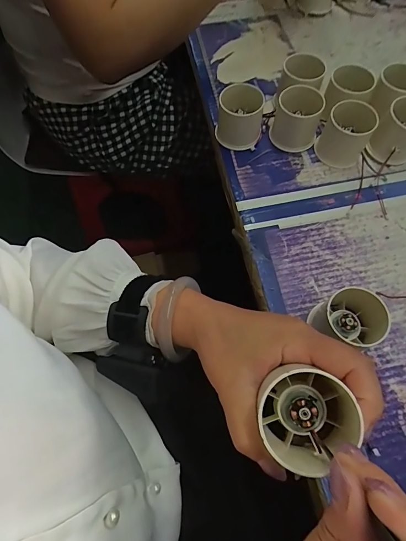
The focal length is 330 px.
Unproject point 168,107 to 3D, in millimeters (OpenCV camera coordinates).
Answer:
(-64, -301, 609)

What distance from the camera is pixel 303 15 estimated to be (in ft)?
1.68

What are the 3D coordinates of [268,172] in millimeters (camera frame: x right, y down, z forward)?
(77, -116, 390)

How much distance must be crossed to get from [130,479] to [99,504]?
36 mm

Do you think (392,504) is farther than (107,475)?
No

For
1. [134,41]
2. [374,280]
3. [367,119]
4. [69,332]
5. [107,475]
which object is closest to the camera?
[107,475]

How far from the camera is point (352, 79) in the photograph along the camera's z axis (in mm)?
377

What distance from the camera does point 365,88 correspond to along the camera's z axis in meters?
0.38

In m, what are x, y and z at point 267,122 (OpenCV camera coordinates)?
(0.080, -0.186, 0.412)

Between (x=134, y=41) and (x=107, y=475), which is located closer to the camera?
(x=107, y=475)

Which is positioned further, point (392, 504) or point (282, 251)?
point (282, 251)

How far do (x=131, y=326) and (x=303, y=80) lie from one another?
1.120 feet

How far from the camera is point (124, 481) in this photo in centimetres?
22.0

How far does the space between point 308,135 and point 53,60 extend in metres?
0.42

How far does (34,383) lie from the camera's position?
0.19 m

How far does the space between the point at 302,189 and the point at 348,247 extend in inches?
3.40

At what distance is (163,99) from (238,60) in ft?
0.60

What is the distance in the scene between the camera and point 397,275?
0.34 metres

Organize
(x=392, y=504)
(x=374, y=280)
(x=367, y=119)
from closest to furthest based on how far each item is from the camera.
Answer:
(x=392, y=504) → (x=374, y=280) → (x=367, y=119)

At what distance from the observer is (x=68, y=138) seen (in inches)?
23.73

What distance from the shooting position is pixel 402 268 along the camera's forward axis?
337mm

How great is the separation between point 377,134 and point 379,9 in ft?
0.97

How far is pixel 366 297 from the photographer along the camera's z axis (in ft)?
0.92
